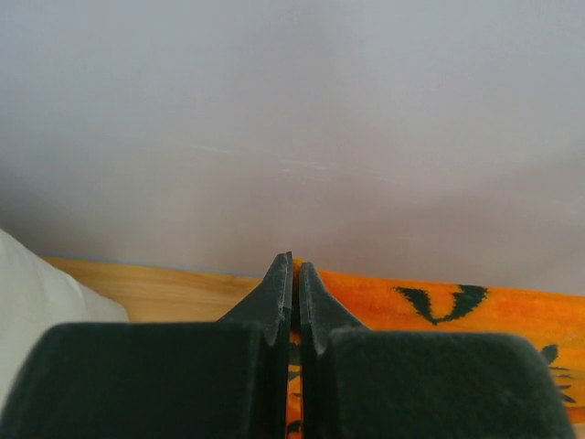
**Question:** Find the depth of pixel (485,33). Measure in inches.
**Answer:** 10.3

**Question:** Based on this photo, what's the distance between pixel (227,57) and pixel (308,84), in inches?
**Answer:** 2.6

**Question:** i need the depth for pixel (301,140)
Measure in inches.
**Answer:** 13.2

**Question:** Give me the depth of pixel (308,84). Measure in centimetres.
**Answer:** 29.0

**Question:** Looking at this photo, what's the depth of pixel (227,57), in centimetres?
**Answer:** 26.9

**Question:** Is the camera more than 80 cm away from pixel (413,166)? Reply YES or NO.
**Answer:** NO.

